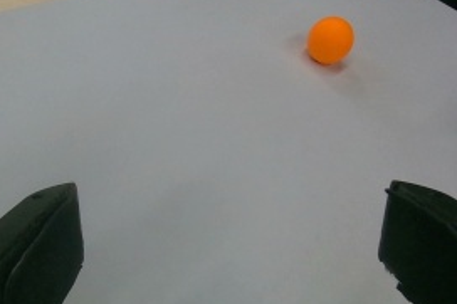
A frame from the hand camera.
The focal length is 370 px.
Would a ruler show the orange ball as wider than 2cm?
[a] No
[b] Yes
[b] Yes
